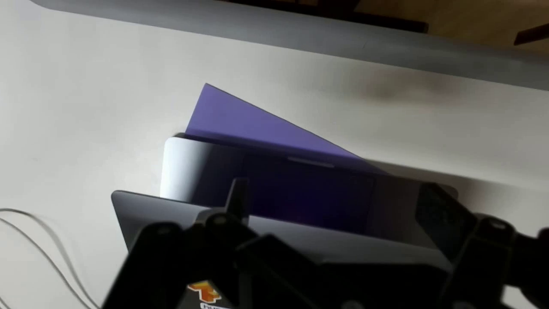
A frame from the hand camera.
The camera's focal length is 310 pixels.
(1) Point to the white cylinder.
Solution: I don't see the white cylinder anywhere in the frame.
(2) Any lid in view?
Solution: Yes
